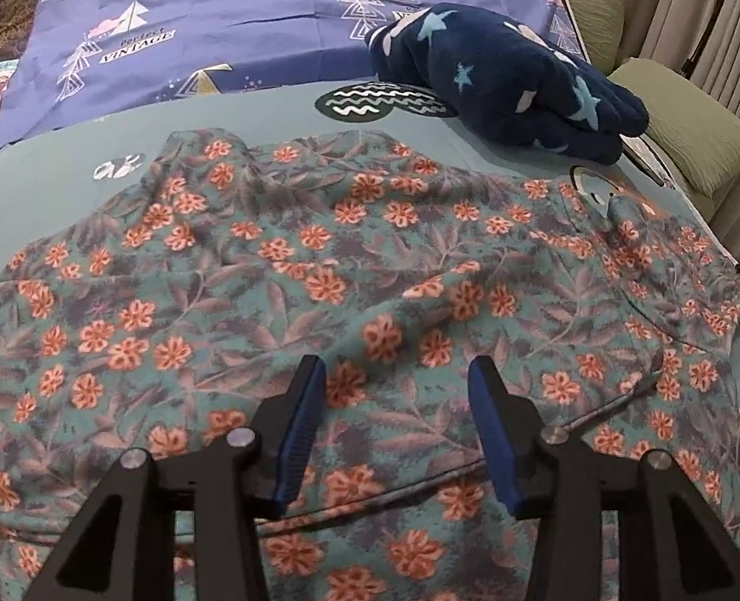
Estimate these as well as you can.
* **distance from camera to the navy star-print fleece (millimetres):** 247
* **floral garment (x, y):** (388, 303)
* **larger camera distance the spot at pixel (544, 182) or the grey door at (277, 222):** Not visible.
